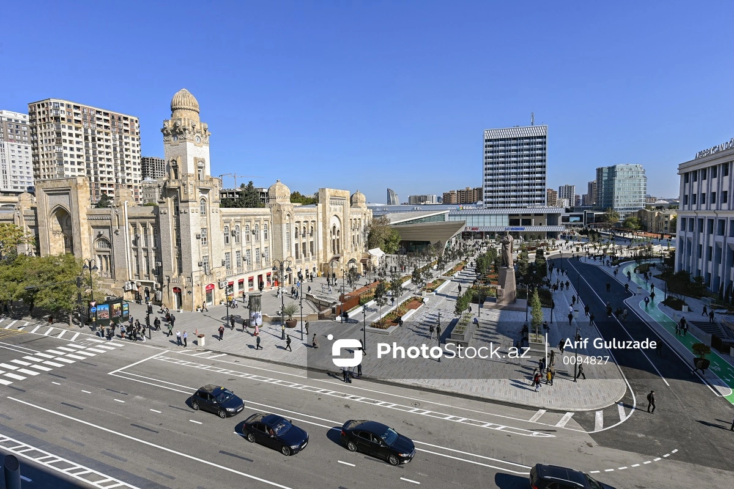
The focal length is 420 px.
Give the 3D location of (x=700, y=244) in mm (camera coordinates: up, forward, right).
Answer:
(39, 53125, 42008)

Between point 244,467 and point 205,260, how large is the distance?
32183 mm

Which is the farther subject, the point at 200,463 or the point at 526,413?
the point at 526,413

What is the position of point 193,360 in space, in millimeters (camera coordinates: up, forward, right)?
(-8271, 29953, -12309)

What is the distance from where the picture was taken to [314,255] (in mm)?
64812

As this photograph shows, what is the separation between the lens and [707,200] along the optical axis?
5178 centimetres

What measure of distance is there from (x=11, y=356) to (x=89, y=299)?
9439 millimetres

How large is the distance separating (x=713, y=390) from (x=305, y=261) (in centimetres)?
4825

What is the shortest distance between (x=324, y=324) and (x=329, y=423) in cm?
1848

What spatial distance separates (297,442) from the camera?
1741 cm

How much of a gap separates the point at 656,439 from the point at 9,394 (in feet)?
109

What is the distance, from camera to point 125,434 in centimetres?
1902

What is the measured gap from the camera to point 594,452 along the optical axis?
18.0 m

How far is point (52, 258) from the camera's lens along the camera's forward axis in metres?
40.5

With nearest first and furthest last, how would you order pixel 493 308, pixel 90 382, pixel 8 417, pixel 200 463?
pixel 200 463
pixel 8 417
pixel 90 382
pixel 493 308

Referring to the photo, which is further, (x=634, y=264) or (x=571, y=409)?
(x=634, y=264)

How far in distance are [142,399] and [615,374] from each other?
2809 centimetres

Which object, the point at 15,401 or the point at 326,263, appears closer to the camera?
the point at 15,401

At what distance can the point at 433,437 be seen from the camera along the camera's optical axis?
62.4 feet

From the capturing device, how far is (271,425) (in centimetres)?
1784

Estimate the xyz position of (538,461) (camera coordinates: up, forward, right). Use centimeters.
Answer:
(-878, 1709, 695)

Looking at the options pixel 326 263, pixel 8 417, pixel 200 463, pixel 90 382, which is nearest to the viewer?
pixel 200 463

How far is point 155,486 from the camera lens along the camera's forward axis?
15.3m
